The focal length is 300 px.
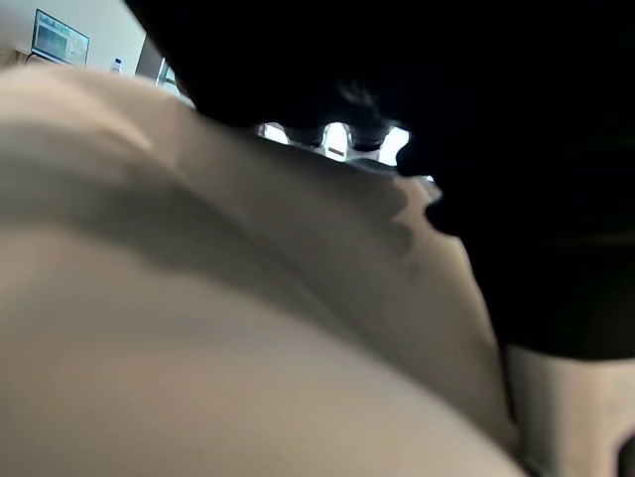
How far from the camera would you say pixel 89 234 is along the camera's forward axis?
0.069m

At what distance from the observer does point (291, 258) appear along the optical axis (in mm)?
78

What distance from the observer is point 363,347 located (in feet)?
0.229

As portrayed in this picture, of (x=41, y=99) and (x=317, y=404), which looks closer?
(x=317, y=404)

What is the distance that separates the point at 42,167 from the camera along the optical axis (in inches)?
3.09

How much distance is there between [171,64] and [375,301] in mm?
84

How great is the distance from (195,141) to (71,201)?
1.40 inches

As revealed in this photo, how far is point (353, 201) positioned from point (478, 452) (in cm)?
6.7

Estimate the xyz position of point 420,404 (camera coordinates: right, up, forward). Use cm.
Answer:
(2.1, -3.4, 6.6)

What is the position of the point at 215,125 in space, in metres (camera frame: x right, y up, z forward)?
(-0.033, 0.036, 0.089)

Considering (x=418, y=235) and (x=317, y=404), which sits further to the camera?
(x=418, y=235)

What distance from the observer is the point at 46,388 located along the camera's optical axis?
52 mm

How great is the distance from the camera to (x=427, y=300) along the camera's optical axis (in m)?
0.087

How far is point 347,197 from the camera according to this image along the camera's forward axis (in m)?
0.089

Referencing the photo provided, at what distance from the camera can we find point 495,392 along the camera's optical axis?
0.072m

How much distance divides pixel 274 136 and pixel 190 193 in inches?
1.29

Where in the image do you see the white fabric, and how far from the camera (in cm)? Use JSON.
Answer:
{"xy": [199, 329], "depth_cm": 6.2}
